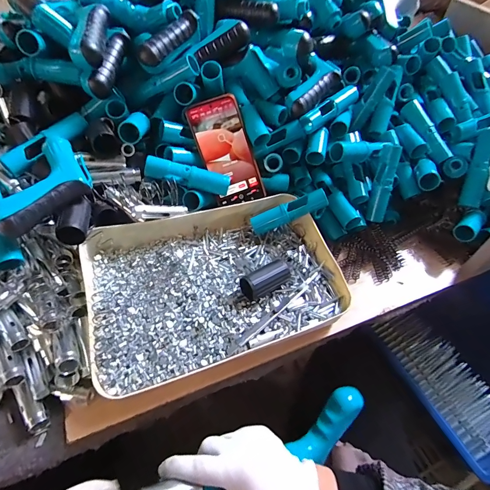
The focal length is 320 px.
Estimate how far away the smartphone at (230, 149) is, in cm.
49.4
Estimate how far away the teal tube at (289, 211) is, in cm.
50.0
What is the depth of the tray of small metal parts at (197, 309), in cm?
44.5
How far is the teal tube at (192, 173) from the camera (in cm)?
46.6
